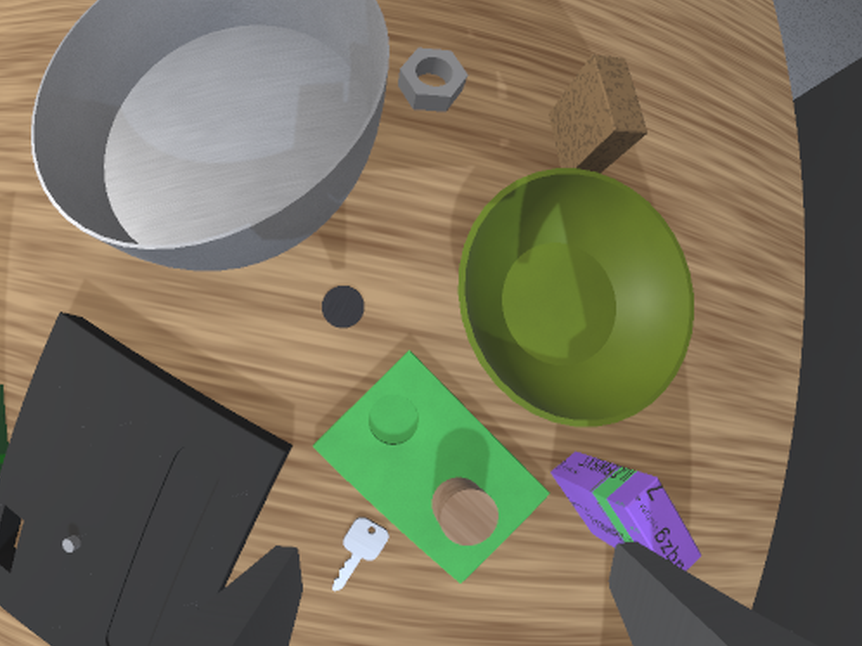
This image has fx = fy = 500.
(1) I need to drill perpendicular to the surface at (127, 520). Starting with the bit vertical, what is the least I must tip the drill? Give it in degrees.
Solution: Approximately 0°
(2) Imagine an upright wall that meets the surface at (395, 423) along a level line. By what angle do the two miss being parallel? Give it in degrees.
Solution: Approximately 90°
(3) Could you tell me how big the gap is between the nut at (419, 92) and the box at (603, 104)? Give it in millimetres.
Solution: Approximately 52 mm
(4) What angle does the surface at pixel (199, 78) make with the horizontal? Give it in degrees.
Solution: Approximately 0°
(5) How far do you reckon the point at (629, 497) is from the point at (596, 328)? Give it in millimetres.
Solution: Approximately 106 mm
